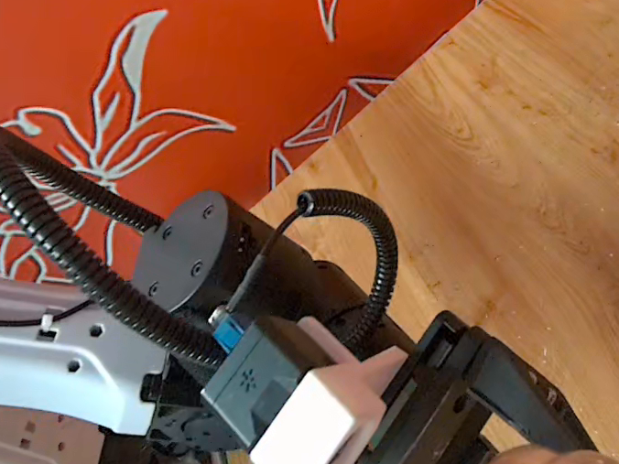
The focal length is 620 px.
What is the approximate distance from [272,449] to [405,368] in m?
0.079

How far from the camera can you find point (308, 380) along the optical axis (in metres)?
0.201

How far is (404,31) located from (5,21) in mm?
445

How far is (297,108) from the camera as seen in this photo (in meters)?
0.812

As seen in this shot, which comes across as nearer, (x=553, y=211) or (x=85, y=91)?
(x=553, y=211)

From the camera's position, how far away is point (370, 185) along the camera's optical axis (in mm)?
709

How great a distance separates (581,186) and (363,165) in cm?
27.1

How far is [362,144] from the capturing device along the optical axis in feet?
2.453

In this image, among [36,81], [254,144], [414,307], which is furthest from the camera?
[254,144]

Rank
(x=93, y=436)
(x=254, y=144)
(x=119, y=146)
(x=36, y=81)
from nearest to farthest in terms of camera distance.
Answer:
1. (x=93, y=436)
2. (x=36, y=81)
3. (x=119, y=146)
4. (x=254, y=144)

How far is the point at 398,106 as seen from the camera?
74.0 cm

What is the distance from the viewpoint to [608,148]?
1.754 feet

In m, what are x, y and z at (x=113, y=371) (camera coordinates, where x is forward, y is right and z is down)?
(0.366, -0.100, 0.066)

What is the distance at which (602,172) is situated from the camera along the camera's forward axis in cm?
52.8

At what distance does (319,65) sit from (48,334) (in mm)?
514

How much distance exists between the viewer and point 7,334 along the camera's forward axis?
13.84 inches

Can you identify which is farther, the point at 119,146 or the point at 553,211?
the point at 119,146

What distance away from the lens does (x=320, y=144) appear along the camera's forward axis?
2.825 ft

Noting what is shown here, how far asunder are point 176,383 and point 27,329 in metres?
0.079

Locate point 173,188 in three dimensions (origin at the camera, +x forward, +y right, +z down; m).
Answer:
(0.831, -0.166, -0.058)

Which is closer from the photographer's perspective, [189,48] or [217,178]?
[189,48]

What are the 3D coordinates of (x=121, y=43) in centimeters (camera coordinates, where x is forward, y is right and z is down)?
(69.7, -19.9, -19.5)

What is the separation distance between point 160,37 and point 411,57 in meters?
0.323
